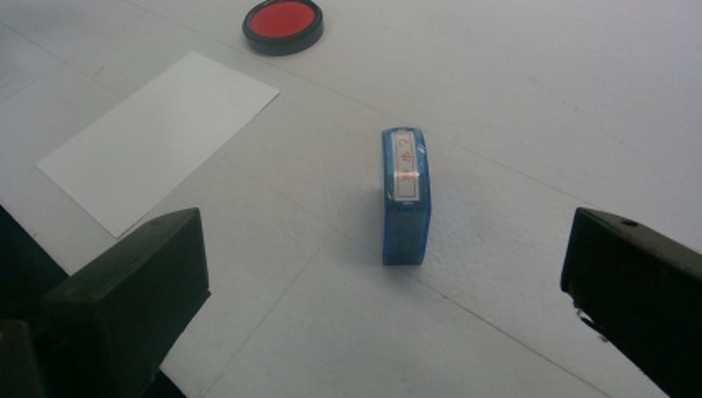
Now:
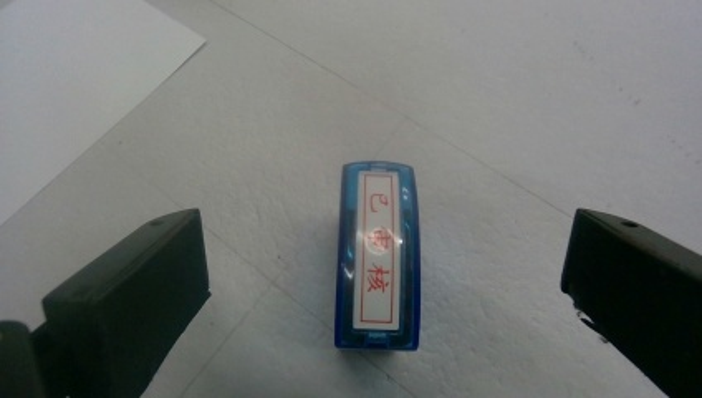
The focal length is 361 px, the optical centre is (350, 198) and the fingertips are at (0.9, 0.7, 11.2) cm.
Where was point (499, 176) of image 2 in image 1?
[483, 158]
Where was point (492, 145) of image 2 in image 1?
[477, 140]
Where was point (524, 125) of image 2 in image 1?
[498, 127]
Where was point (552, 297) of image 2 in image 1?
[527, 229]
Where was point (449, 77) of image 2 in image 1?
[444, 102]
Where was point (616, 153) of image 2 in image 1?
[565, 140]
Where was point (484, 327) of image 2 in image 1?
[481, 248]
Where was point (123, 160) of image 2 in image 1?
[230, 163]
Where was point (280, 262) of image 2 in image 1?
[340, 217]
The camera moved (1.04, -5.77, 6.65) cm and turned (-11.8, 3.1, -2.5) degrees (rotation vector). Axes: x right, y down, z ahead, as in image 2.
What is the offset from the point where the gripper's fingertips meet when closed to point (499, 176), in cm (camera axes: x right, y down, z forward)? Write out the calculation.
Match in image 1: (483, 158)
Lens distortion: small
Without the rotation = (483, 158) rotated by (11.8, -3.1, 2.5) degrees = (470, 87)
Parallax in y = 87 − 176 = -89 px
Pixels from centre = 87 − 198 = -111 px
Depth = (focal length × move down − pixels from centre × move ahead) / parallax = (361 × (-5.77) − (-111) × 6.65) / (-89) = (-2082.97 − (-738.15)) / (-89) = -1344.82 / (-89) = 15.1 cm
Right of the camera = (x − centre x) × depth / focal length = (499 − 350) × 15.1 / 361 = 6.2 cm
Down from the camera = (y − centre y) × depth / focal length = (176 − 198) × 15.1 / 361 = -0.9 cm
Offset = (right, down, depth) − fingertips = (6.2, -0.9, 15.1) − (0.9, 0.7, 11.2) = (5.3, -1.6, 3.9) cm
If I closed now, would that point be between the fingertips? no
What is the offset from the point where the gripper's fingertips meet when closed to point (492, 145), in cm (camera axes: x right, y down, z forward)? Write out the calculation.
Match in image 1: (477, 140)
Lens distortion: small
Without the rotation = (477, 140) rotated by (11.8, -3.1, 2.5) degrees = (466, 67)
Parallax in y = 67 − 145 = -78 px
Pixels from centre = 67 − 198 = -131 px
Depth = (focal length × move down − pixels from centre × move ahead) / parallax = (361 × (-5.77) − (-131) × 6.65) / (-78) = (-2082.97 − (-871.15)) / (-78) = -1211.82 / (-78) = 15.5 cm
Right of the camera = (x − centre x) × depth / focal length = (492 − 350) × 15.5 / 361 = 6.1 cm
Down from the camera = (y − centre y) × depth / focal length = (145 − 198) × 15.5 / 361 = -2.3 cm
Offset = (right, down, depth) − fingertips = (6.1, -2.3, 15.5) − (0.9, 0.7, 11.2) = (5.2, -3.0, 4.3) cm
If I closed now, would that point be between the fingertips? no
